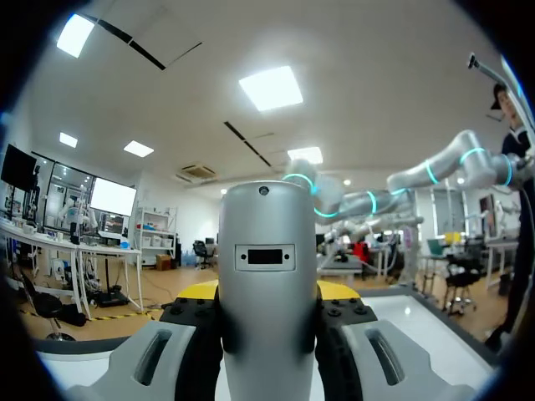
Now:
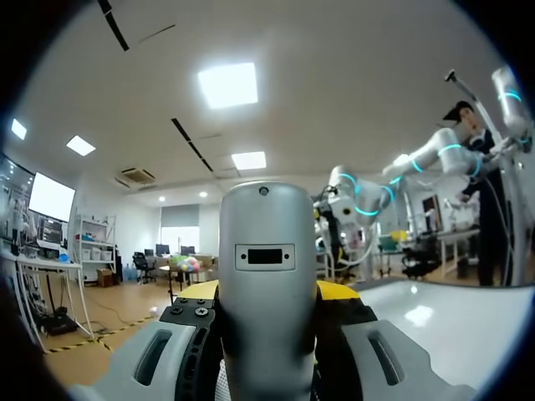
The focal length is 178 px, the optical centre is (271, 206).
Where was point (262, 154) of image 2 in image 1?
[318, 149]
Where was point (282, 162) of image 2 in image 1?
[339, 157]
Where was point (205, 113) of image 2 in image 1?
[253, 115]
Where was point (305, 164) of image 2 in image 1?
[361, 158]
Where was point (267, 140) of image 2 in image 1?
[320, 137]
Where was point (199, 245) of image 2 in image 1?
hidden
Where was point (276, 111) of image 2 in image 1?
[323, 108]
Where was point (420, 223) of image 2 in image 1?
[474, 225]
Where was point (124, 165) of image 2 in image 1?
[184, 163]
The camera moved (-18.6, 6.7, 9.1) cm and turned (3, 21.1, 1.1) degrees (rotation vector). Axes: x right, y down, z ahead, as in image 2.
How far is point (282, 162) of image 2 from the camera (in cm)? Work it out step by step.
Match in image 1: (339, 157)
Lens distortion: too large to triangulate
Depth ≈ 355.8 cm
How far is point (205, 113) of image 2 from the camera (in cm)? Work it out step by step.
Match in image 1: (253, 115)
Lens distortion: too large to triangulate
Depth ≈ 198.7 cm
